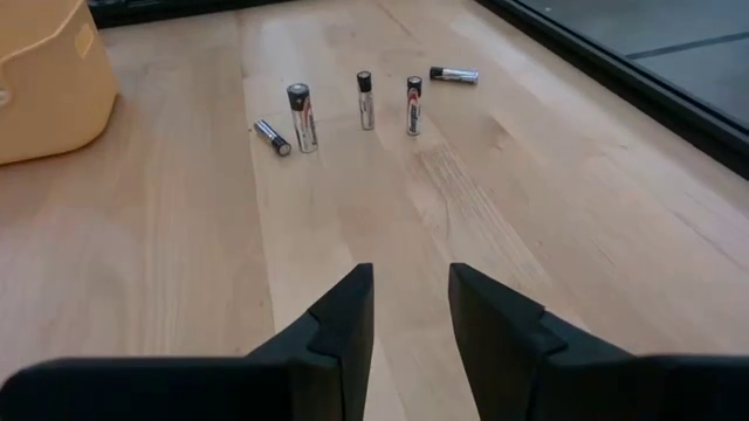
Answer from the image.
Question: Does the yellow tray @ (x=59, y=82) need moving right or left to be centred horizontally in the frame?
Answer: Right

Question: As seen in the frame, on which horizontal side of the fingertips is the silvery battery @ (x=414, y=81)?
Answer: Right

